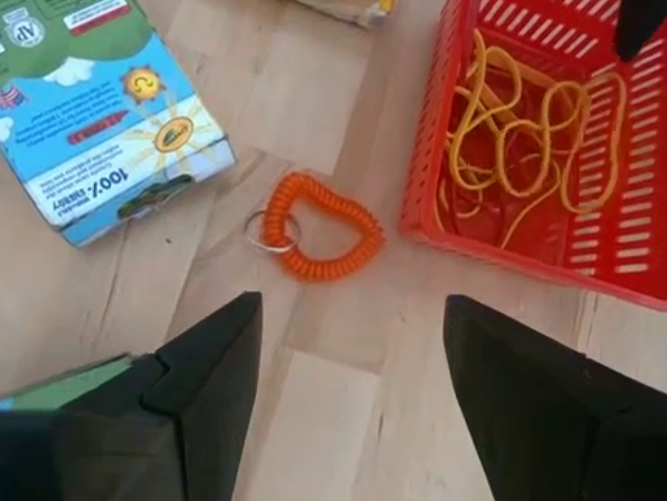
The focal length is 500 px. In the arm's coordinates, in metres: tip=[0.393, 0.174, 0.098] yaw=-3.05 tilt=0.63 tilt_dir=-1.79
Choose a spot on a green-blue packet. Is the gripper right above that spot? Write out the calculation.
Green-blue packet: at (73, 93)
Going straight down, the gripper lands at: (283, 328)
Gap right in the image ≈ -0.086 m
Gap up in the image ≈ 0.083 m
Image right, in the arm's axes = (cos(yaw), sin(yaw)) = (cos(-3.05), sin(-3.05)) = (-0.996, -0.091)
Image up, in the arm's axes = (-sin(yaw), cos(yaw)) = (0.091, -0.996)
Move = gap right × image right + gap up × image up = -0.086 × (-0.996, -0.091) + 0.083 × (0.091, -0.996) = (0.093, -0.075) m
Goal = tip + move = (0.393, 0.174) + (0.093, -0.075) = (0.486, 0.099) m
Length of the move = √(0.093² + (-0.075)²) = 0.119 m
Lined up (within 0.02 m)? 0.119 ≥ 0.02, so no
